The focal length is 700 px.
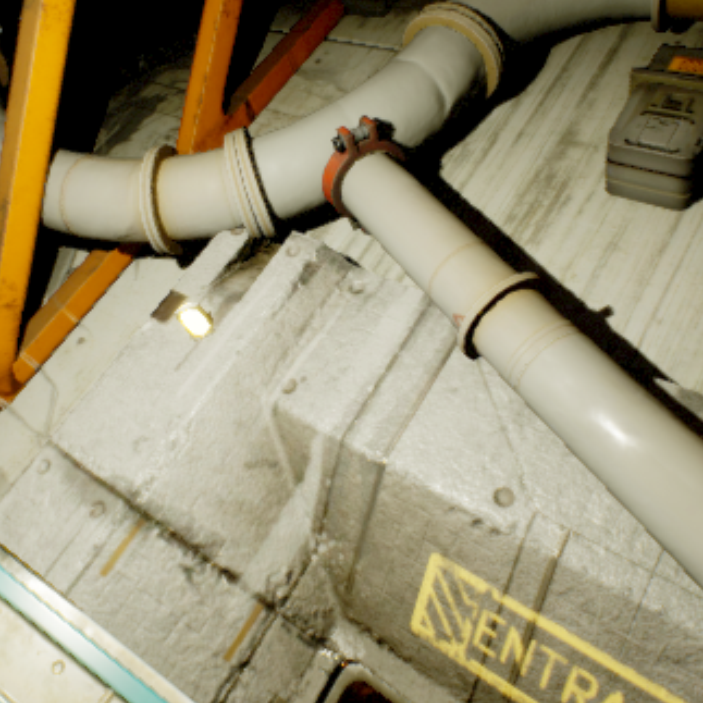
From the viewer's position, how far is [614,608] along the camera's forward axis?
103 inches

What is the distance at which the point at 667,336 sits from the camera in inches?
131

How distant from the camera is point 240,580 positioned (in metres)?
3.20

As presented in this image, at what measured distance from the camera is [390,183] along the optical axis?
3.43 metres

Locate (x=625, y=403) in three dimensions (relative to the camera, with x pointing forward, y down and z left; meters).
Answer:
(2.57, 0.17, -0.97)

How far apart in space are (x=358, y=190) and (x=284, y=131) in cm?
57

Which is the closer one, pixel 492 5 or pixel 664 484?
pixel 664 484

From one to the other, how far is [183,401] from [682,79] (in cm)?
297

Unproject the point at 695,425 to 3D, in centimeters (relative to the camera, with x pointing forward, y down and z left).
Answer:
(280, 27, -132)

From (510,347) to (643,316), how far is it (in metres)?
0.94

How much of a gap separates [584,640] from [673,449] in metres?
0.80

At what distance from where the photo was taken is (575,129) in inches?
162

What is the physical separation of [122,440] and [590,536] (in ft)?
6.75

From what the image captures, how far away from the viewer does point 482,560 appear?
287 centimetres

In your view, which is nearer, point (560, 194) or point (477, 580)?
point (477, 580)

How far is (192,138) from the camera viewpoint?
14.9 ft

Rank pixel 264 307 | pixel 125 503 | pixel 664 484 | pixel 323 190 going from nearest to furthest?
pixel 664 484, pixel 125 503, pixel 264 307, pixel 323 190

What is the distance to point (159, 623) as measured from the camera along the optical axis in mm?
3077

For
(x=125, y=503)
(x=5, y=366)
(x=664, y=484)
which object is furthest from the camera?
(x=5, y=366)

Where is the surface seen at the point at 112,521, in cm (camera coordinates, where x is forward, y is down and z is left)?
(308, 73, 106)

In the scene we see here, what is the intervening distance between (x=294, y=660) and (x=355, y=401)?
3.83 feet

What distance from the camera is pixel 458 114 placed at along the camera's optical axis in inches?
159

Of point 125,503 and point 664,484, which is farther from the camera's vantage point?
point 125,503
